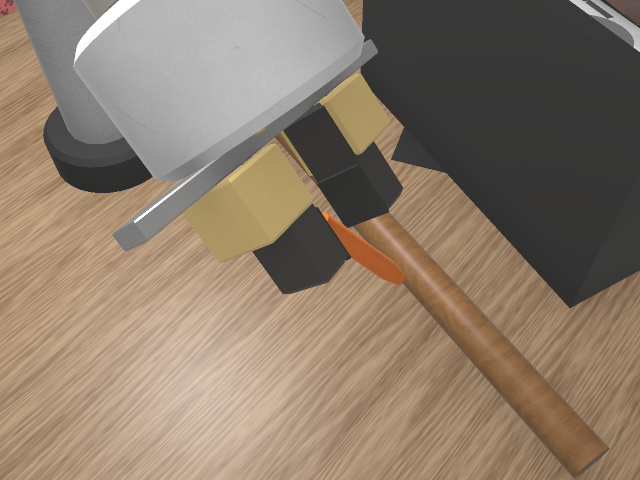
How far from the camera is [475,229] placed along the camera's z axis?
47.2cm

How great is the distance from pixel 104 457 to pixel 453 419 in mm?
198

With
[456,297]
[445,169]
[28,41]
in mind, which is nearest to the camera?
[456,297]

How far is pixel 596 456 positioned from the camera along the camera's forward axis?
349 millimetres

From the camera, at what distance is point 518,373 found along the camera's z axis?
37.8 centimetres

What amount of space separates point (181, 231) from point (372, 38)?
0.209 metres

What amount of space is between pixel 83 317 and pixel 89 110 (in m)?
0.138

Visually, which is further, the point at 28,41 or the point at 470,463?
the point at 28,41

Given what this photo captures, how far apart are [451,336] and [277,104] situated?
26.3 centimetres

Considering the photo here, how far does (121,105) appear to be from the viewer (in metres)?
0.188

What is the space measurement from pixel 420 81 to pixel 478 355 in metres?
0.204

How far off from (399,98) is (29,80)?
31.5 centimetres

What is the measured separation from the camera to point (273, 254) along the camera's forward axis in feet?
0.682

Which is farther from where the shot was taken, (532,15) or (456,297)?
(456,297)

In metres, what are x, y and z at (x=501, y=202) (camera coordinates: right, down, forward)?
(0.121, -0.025, 0.454)

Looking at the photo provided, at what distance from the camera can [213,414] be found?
0.393 m

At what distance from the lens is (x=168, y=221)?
0.174 metres

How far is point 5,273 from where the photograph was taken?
456 millimetres

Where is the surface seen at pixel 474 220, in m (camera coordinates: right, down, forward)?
(0.108, -0.014, 0.477)

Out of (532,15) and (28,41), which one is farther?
(28,41)

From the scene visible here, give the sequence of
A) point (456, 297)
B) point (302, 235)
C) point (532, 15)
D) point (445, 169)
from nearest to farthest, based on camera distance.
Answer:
point (302, 235) → point (532, 15) → point (456, 297) → point (445, 169)

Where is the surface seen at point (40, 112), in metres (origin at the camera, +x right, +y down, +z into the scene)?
(-0.228, -0.104, 0.554)

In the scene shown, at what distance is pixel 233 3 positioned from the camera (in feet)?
0.564
